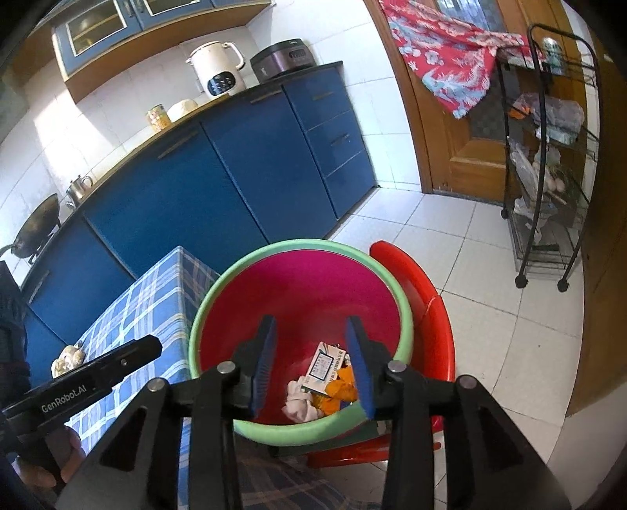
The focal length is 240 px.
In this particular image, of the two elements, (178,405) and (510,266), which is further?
(510,266)

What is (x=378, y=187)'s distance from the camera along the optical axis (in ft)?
4.533

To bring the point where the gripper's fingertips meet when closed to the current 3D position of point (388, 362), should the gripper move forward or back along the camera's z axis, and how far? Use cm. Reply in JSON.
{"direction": "back", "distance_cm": 5.0}

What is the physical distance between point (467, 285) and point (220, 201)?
90.7cm

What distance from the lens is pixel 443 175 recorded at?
1025mm

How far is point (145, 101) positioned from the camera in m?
0.788

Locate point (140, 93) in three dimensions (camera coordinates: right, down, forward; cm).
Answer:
(-85.5, -82.4, 74.7)

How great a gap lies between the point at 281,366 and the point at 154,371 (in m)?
0.229

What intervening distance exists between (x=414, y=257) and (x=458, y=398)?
926 millimetres

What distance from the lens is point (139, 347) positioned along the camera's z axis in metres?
0.131

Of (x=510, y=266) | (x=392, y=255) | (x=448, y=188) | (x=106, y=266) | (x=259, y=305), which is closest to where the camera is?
(x=392, y=255)

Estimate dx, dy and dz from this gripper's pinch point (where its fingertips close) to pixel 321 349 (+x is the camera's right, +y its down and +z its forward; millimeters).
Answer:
(15, 119, 267)

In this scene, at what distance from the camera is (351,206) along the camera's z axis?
1.251 metres

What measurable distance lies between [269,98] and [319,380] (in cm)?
92.2

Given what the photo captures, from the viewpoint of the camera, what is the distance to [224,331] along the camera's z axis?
0.956ft

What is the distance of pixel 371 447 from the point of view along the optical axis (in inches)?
12.76

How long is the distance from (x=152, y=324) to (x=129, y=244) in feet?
1.488

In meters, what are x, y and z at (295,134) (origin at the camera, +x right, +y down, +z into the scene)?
(-0.068, -0.514, 0.893)

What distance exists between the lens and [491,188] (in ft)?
2.852

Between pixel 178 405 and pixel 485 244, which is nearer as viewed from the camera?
pixel 178 405

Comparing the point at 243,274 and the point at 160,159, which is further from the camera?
the point at 160,159

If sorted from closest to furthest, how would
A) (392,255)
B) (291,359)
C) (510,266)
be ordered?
(392,255) → (291,359) → (510,266)

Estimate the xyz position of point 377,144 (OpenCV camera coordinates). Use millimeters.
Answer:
(357, -622, 1163)

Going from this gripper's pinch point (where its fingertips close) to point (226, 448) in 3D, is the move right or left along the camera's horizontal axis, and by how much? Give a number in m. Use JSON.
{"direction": "left", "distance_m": 0.023}

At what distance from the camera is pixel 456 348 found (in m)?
0.588

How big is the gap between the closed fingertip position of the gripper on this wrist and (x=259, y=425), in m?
0.102

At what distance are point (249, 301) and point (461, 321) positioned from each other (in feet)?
2.152
